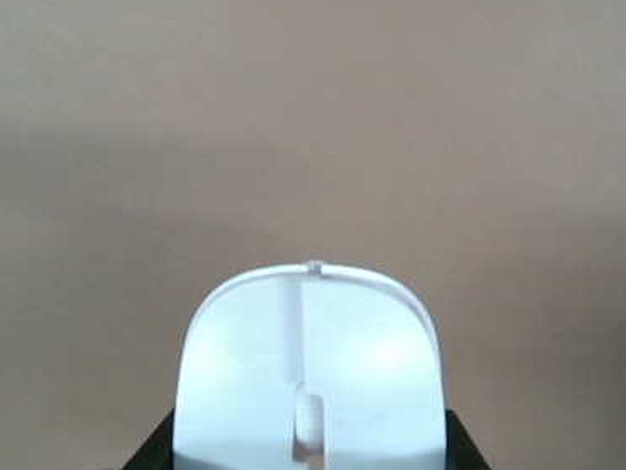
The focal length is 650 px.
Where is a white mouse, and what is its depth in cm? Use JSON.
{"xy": [310, 440], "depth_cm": 13.1}
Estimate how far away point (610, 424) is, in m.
0.287
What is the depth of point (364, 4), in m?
0.270
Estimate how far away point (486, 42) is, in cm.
26.8
